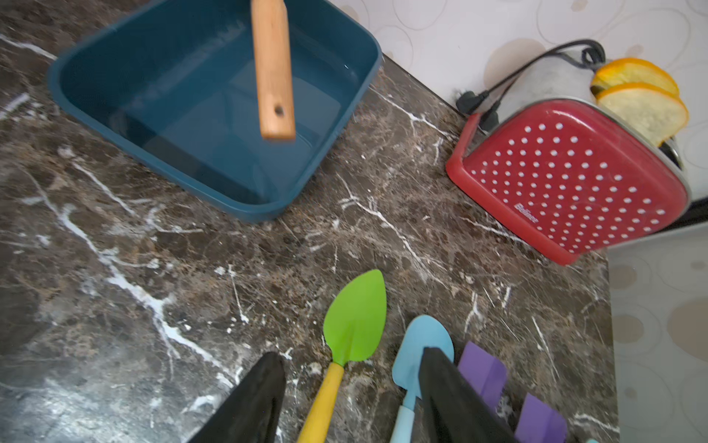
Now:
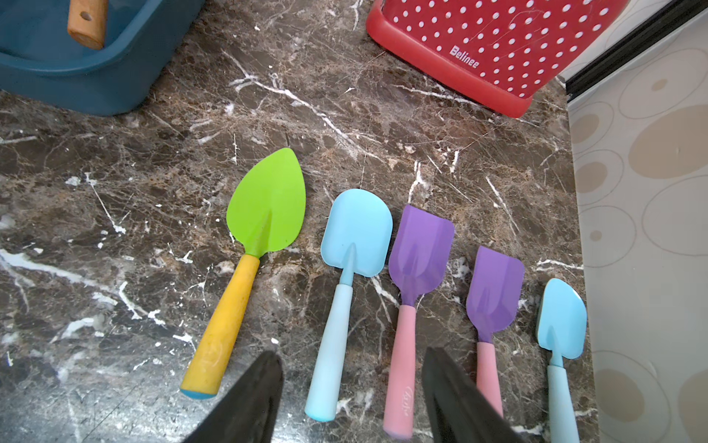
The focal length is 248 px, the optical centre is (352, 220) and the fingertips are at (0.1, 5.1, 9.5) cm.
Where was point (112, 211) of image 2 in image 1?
[241, 301]
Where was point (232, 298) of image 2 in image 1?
[324, 405]
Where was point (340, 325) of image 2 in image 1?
out of view
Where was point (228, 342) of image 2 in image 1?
out of view
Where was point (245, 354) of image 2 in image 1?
out of view
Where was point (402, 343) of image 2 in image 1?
out of view
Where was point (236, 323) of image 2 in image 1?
[325, 431]
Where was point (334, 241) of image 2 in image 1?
[403, 362]
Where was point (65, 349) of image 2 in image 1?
[190, 421]
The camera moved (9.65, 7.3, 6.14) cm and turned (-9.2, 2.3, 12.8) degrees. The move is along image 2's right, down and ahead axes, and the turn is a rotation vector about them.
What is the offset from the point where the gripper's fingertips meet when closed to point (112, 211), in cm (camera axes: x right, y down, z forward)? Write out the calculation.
Match in image 1: (241, 301)
Lens distortion: small
Corrected for the turn = (241, 301) rotated by (9.2, -2.3, -12.8) degrees = (250, 283)
Disparity in x = 250 - 112 = 138 px
Pixels from centre = 250 - 352 = -102 px
Depth = (focal length · move right - pixels from centre · move ahead) / disparity = (248 · 9.65 - (-102) · 6.14) / 138 = (2393.2 - (-626.28)) / 138 = 3019.48 / 138 = 21.9 cm
Right of the camera ≈ -21.4 cm
Down from the camera ≈ -0.7 cm
Offset = (right, down, depth) - fingertips = (-21.4, -0.7, 21.9) - (0.1, 5.1, 9.5) = (-21.5, -5.8, 12.4) cm
Would closing now pinch that exact spot? no
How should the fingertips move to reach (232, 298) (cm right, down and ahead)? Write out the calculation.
Match in image 1: (324, 405)
Lens distortion: small
Corrected for the turn = (324, 405) rotated by (9.2, -2.3, -12.8) degrees = (351, 352)
Disparity in x = 351 - 232 = 119 px
Pixels from centre = 351 - 352 = -1 px
Depth = (focal length · move right - pixels from centre · move ahead) / disparity = (248 · 9.65 - (-1) · 6.14) / 119 = (2393.2 - (-6.14)) / 119 = 2399.34 / 119 = 20.2 cm
Right of the camera ≈ -9.9 cm
Down from the camera ≈ 6.0 cm
Offset = (right, down, depth) - fingertips = (-9.9, 6.0, 20.2) - (0.1, 5.1, 9.5) = (-10.0, 0.9, 10.7) cm
Would closing now pinch that exact spot? no
